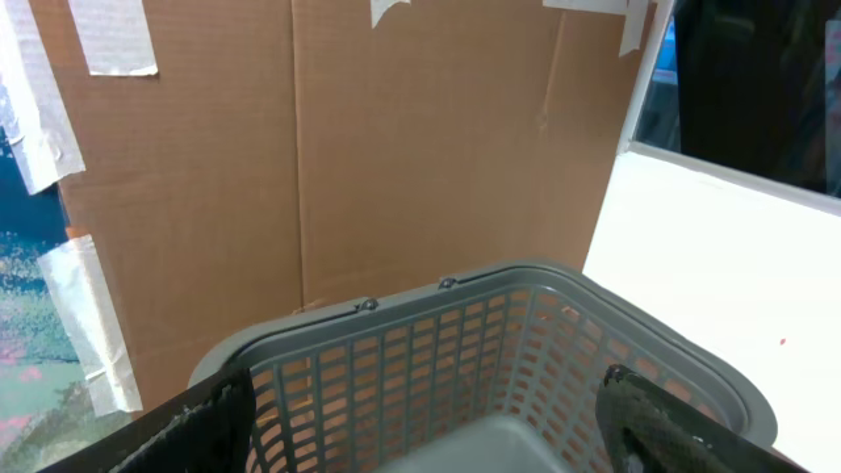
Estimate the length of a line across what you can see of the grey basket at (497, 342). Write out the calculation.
True span ~ 46.6 cm
Edge pixels: (196, 368), (729, 366)
Apparent span = sqrt((729 - 196)**2 + (368 - 366)**2) = 533 px
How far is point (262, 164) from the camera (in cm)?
43.9
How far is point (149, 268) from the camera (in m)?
0.421
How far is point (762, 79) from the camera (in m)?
0.626
